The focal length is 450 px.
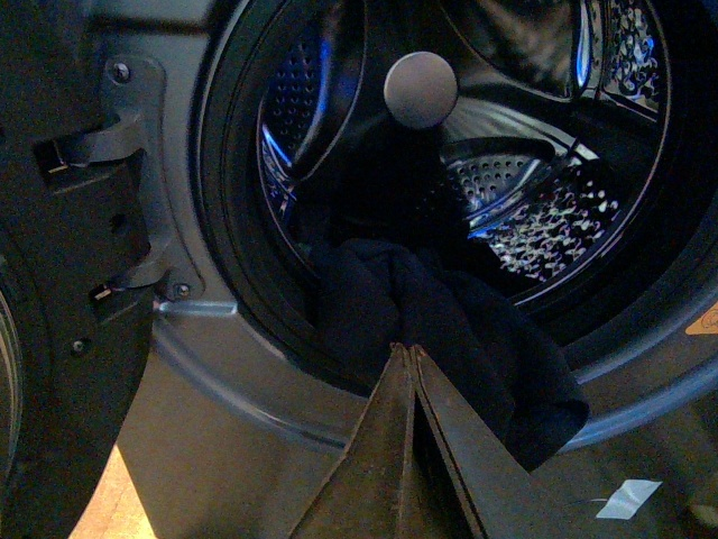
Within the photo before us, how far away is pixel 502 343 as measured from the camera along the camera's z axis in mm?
364

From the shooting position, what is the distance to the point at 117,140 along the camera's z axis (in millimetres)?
240

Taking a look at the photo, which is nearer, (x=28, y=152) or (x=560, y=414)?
(x=28, y=152)

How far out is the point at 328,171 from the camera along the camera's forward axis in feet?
2.357

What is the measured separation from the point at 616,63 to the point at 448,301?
468mm

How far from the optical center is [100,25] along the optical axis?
224 mm

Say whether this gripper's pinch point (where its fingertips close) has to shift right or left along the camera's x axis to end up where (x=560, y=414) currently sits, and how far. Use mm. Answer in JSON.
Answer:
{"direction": "right", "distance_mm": 143}

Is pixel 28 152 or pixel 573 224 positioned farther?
pixel 573 224

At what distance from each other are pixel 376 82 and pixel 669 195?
1.427ft

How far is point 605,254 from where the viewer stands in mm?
400

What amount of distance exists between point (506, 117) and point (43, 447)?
691 millimetres

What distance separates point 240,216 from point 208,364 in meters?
0.135

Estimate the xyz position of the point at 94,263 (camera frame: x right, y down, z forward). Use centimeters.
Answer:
(-14.6, -0.7, 24.6)

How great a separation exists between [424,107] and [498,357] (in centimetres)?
44.8

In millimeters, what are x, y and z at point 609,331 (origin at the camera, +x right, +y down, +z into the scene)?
(209, 46, 370)

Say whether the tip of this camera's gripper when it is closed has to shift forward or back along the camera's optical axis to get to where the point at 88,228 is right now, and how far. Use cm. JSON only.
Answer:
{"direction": "forward", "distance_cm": 13.5}

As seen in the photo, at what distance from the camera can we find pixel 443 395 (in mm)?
79

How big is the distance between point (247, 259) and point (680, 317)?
1.095 feet

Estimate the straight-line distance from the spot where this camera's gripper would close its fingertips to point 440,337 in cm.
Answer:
23.0

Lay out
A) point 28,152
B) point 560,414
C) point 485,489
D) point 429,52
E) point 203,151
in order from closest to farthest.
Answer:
point 485,489, point 28,152, point 203,151, point 560,414, point 429,52

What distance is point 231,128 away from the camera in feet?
0.858

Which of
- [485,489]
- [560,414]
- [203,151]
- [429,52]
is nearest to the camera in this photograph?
[485,489]

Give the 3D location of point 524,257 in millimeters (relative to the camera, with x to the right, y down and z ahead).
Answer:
(254, -28, 685)

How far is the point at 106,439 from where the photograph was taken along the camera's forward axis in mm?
290

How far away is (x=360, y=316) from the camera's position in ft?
1.120

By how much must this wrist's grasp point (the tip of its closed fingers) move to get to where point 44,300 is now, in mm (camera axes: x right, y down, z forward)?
(-169, -6, 122)

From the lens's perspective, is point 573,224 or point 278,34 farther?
point 573,224
